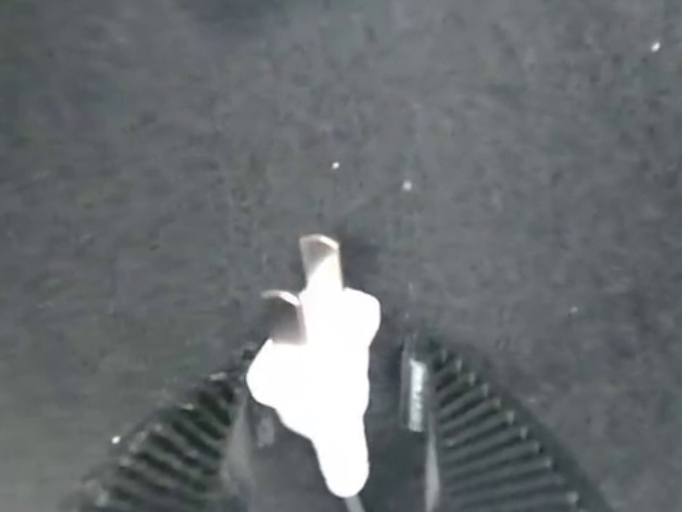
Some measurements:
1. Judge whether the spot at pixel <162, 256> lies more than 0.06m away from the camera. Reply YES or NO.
YES
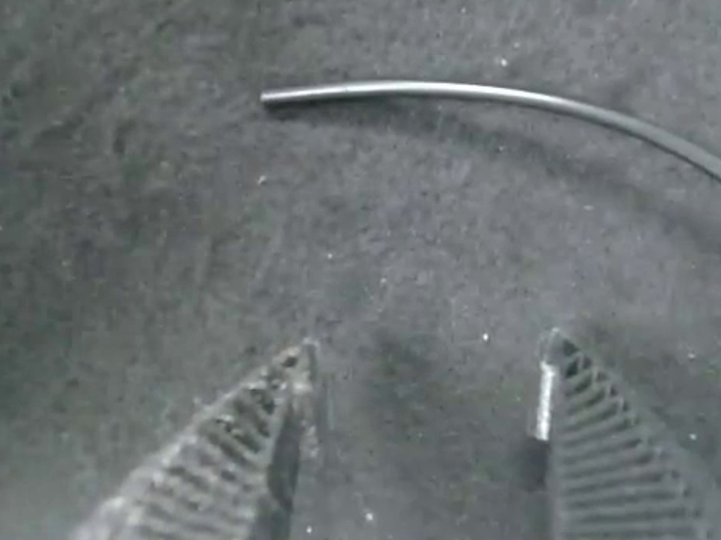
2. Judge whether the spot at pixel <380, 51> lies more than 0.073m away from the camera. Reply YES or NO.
YES
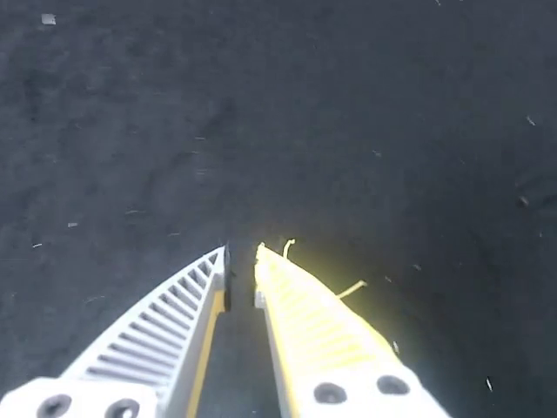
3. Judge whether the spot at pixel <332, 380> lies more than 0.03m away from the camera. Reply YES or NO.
YES
